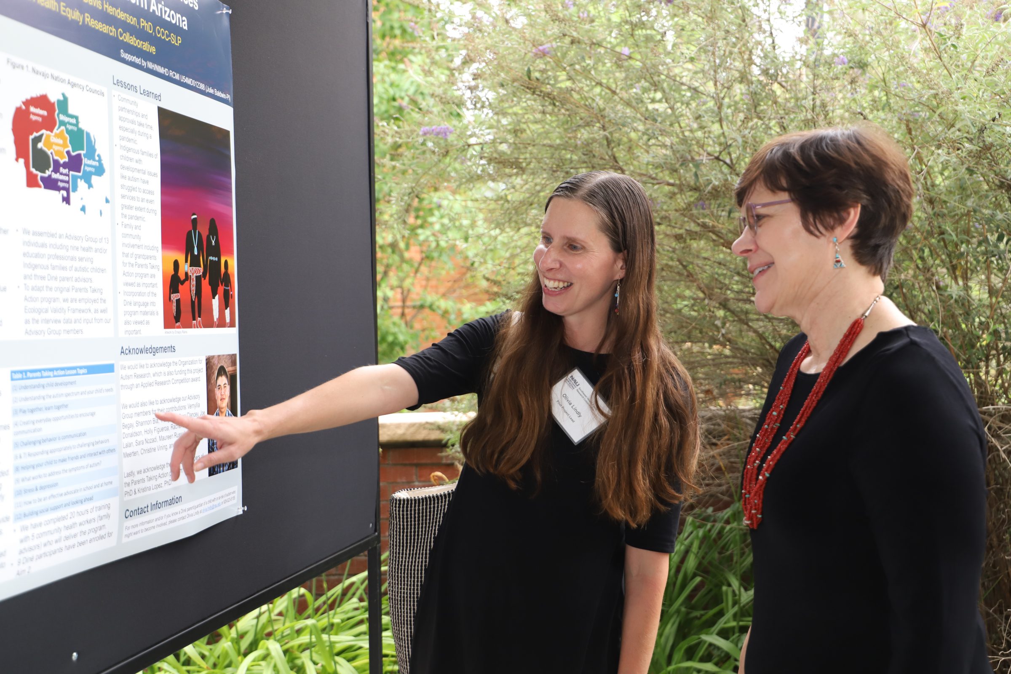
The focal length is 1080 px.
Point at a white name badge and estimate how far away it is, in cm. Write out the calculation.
Pixel: (576, 406)
Opposite edges: (567, 374), (584, 439)
Size in pixels = √((584 - 567)² + (439 - 374)²) = 67 px
Physical size ≈ 10.0 cm
Depth = focal length · physical size / size in pixels = 1080 · 10.0 / 67 = 161.2 cm
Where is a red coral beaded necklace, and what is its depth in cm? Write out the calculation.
Pixel: (776, 416)
Opposite edges: (745, 523), (878, 295)
Size in pixels = √((878 - 745)² + (523 - 295)²) = 264 px
Physical size ≈ 34.5 cm
Depth = focal length · physical size / size in pixels = 1080 · 34.5 / 264 = 141.1 cm
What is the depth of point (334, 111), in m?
1.803
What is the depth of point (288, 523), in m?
1.671
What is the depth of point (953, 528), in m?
1.133
